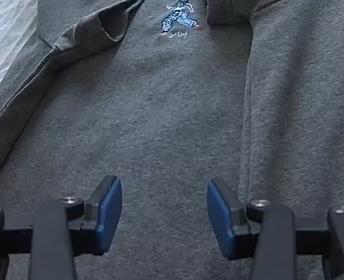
What depth would a depth sensor at the camera report for the grey sweatshirt located at 159,89, in cm? Answer in JSON.
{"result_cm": 24.4}
Does the surface at 87,17 or the surface at 214,117 sit farther from the camera? Answer in JSON.
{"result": "surface at 87,17"}
For the surface at 283,191 and the surface at 222,0, which is farther from the camera? Answer in JSON.
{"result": "surface at 222,0"}
